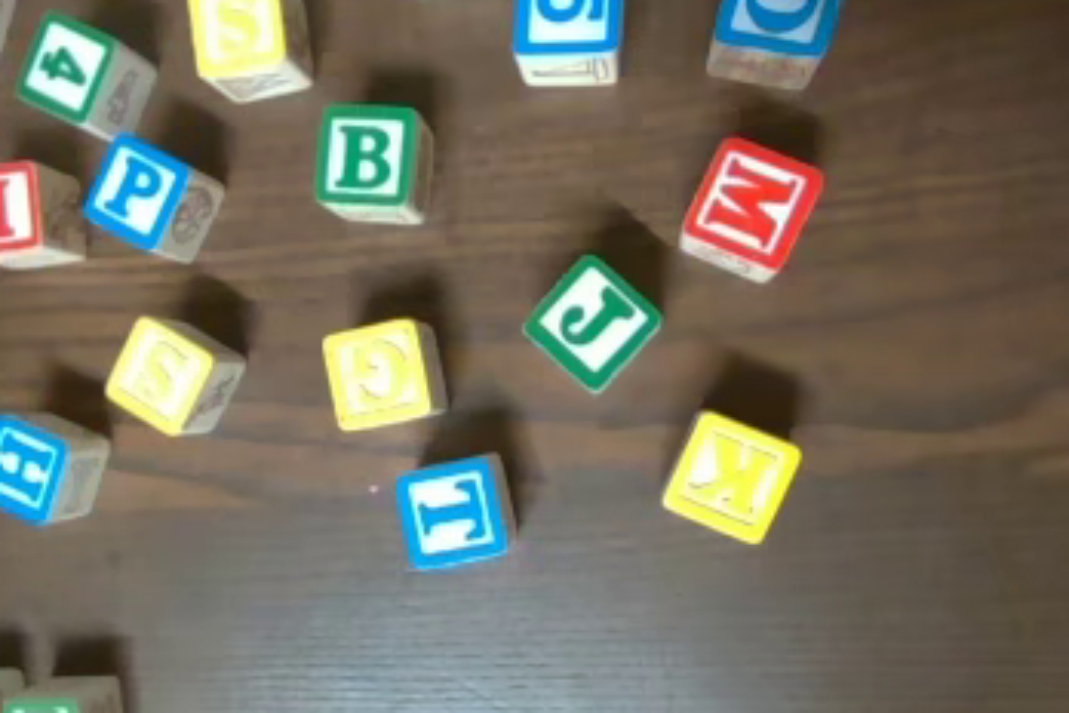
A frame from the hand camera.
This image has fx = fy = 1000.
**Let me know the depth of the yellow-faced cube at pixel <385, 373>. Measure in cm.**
30.8

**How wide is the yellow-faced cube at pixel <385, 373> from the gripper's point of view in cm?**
3.5

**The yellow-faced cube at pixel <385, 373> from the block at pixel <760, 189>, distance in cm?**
11.9

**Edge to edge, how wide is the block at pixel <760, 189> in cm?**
3.0

